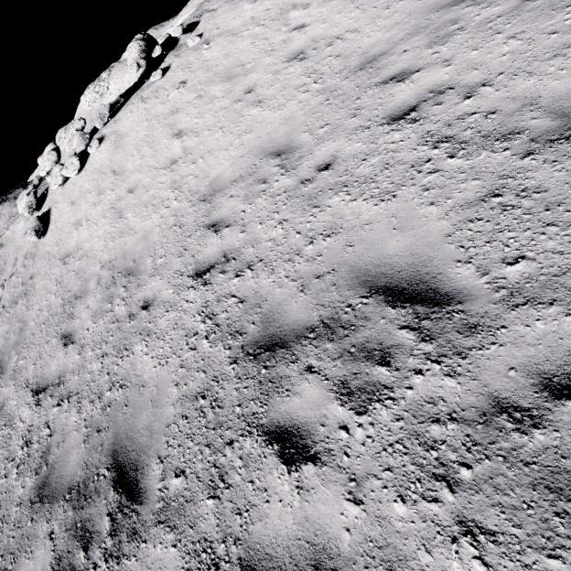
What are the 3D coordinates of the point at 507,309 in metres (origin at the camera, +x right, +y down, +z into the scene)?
(1.89, 0.21, 2.49)

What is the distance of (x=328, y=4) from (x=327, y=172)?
570 cm

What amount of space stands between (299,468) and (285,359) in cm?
110

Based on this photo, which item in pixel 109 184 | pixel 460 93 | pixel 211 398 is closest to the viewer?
pixel 211 398

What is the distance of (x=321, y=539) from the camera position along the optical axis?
234 cm

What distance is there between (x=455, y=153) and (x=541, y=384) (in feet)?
9.35

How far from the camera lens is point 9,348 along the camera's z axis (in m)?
7.28

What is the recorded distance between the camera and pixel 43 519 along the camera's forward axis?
4080 mm

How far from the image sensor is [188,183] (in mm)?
7073

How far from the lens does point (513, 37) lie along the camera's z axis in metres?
4.03

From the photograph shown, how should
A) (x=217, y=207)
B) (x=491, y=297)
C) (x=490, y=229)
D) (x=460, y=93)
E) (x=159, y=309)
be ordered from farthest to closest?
(x=217, y=207), (x=159, y=309), (x=460, y=93), (x=490, y=229), (x=491, y=297)

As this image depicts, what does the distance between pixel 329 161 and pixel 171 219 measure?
391cm

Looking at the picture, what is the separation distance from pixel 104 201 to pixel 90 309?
3661 millimetres

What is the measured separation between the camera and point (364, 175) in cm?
431

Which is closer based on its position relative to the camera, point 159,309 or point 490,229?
point 490,229

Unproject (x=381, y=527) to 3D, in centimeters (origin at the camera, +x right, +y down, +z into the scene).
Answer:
(71, 179, 219)

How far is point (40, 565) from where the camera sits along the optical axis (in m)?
3.67

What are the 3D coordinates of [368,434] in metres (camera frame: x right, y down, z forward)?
(0.72, 1.30, 2.56)

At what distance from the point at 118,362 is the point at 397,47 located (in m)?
7.71

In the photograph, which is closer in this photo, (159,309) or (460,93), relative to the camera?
(460,93)

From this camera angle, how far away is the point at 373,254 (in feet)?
11.7

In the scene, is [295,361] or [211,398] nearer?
[295,361]

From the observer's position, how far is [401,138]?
4.27 meters
